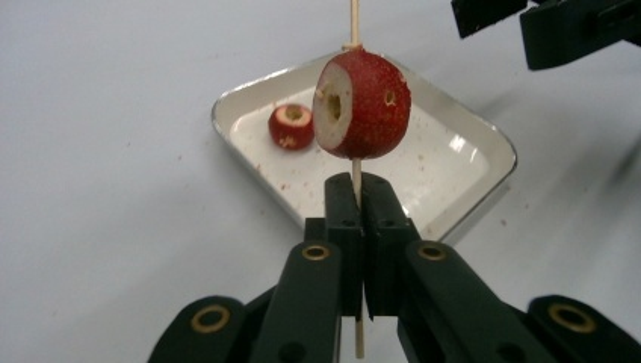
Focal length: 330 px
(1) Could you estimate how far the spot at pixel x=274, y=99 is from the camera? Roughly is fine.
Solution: 23 centimetres
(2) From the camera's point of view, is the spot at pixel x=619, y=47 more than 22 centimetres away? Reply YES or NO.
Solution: YES
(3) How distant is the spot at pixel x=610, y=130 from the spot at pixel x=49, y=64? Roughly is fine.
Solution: 43 centimetres
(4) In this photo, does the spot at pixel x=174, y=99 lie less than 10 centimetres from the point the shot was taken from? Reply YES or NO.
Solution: NO
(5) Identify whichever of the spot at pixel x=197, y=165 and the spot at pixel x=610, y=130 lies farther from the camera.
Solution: The spot at pixel x=610, y=130
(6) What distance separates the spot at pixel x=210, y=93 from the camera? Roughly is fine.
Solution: 23 centimetres
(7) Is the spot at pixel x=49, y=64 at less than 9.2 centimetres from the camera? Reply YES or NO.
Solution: NO
